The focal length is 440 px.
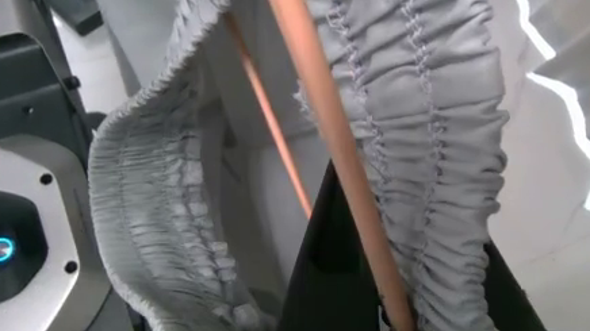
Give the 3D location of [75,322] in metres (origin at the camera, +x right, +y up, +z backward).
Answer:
(-0.135, -0.097, -0.289)

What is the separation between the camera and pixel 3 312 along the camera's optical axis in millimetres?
282

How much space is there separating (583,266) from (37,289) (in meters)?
1.246

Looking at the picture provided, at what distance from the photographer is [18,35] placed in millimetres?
319

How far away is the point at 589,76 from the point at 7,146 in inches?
53.19

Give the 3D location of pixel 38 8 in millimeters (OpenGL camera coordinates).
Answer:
(-193, 119, -347)

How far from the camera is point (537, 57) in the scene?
1259mm

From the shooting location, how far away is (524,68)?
124.6 centimetres

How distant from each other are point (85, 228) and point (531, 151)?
1185mm

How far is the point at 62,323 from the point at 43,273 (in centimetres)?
3.3

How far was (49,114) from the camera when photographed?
328 millimetres

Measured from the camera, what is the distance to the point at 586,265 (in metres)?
1.097

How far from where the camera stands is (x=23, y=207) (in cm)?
30.2

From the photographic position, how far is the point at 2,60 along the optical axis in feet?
1.047

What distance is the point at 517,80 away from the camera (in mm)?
1232

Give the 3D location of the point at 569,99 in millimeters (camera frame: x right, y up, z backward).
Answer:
(823, 199, -1221)
